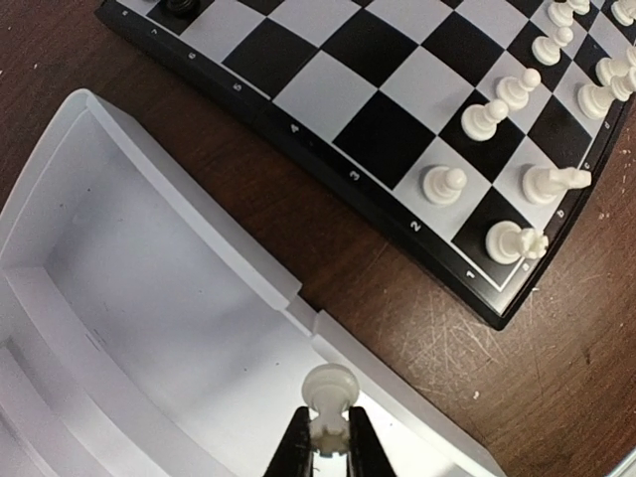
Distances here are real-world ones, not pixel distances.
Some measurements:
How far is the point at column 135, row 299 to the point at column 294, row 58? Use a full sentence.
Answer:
Between the point at column 135, row 299 and the point at column 294, row 58, the distance is 13.7 cm.
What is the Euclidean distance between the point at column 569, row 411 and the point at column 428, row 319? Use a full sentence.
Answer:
The straight-line distance between the point at column 569, row 411 and the point at column 428, row 319 is 11.8 cm.
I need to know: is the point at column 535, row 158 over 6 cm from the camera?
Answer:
Yes
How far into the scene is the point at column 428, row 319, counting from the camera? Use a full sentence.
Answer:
The distance from the camera to the point at column 428, row 319 is 14.8 cm.
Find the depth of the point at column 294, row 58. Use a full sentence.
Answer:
From the lens, the point at column 294, row 58 is about 13.0 cm away.
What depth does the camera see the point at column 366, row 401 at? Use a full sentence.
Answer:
The range from the camera to the point at column 366, row 401 is 14.6 cm.
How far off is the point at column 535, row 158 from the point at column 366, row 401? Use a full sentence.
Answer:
The vector from the point at column 366, row 401 to the point at column 535, row 158 has a length of 13.8 cm.
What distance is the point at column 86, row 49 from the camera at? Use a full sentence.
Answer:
In camera coordinates, the point at column 86, row 49 has a depth of 14.8 cm.
